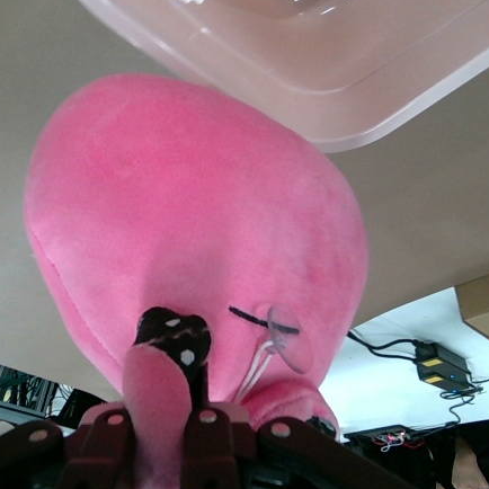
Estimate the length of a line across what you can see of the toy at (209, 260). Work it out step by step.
Real size: about 15.1 cm
Endpoints: (60, 312), (359, 209)
Size in pixels = sqrt((359 - 60)^2 + (312 - 209)^2) = 316 px
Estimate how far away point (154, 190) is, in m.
0.191
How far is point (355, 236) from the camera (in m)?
0.212
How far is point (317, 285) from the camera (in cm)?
19.1
